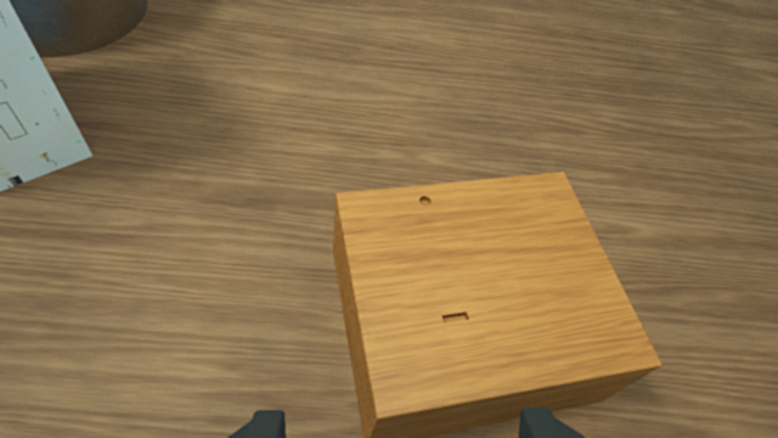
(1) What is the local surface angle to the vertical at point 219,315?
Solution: 90 degrees
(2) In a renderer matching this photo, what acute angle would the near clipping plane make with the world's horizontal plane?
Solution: 36 degrees
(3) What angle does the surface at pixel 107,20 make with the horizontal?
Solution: 88 degrees
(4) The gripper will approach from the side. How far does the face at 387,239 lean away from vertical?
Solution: 90 degrees
